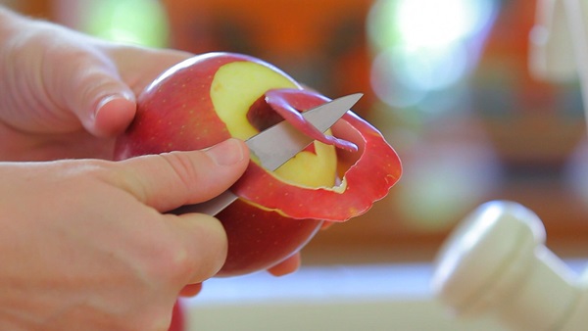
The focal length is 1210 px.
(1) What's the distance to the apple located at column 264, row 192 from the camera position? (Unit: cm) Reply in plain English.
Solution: The apple located at column 264, row 192 has a depth from the camera of 39.0cm.
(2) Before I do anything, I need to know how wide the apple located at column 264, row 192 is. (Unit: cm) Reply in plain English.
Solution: Side to side, the width of the apple located at column 264, row 192 is about 7.1cm.
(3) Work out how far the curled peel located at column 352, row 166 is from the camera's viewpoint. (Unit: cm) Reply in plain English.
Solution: The camera sees the curled peel located at column 352, row 166 at a depth of 40.1cm.
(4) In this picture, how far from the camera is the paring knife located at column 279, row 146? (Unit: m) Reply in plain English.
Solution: Seen from the camera, the paring knife located at column 279, row 146 lies at a depth of 0.400m.
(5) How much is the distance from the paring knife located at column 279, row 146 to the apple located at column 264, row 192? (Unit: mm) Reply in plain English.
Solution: The apple located at column 264, row 192 lies at a distance from the paring knife located at column 279, row 146 of about 19mm.
